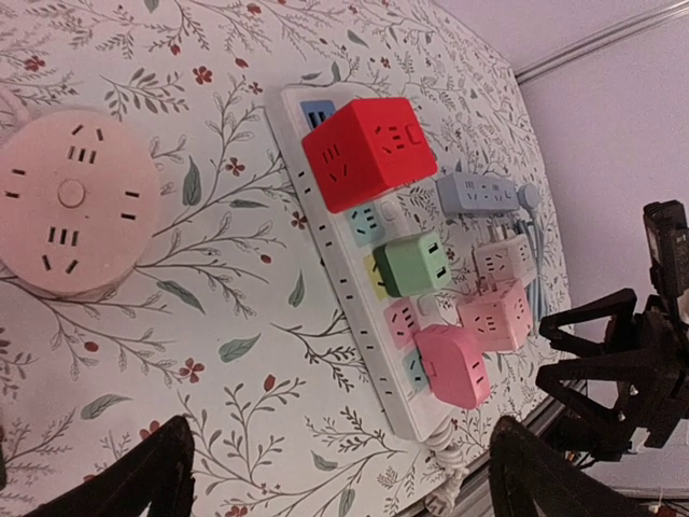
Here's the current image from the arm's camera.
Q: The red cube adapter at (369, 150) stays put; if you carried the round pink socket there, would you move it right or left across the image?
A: right
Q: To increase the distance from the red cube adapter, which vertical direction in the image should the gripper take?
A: down
